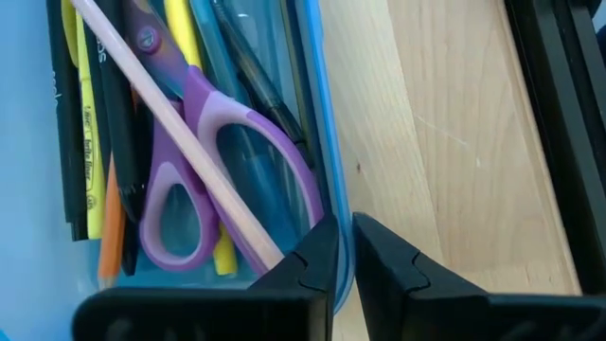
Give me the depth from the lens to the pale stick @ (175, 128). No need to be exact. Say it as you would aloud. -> Eleven centimetres.
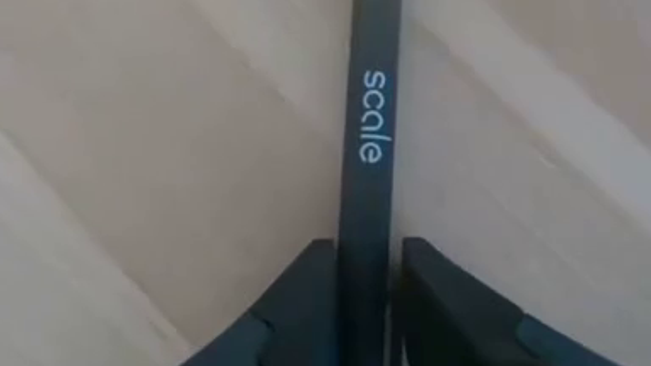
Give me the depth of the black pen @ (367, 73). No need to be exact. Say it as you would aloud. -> Nine centimetres.
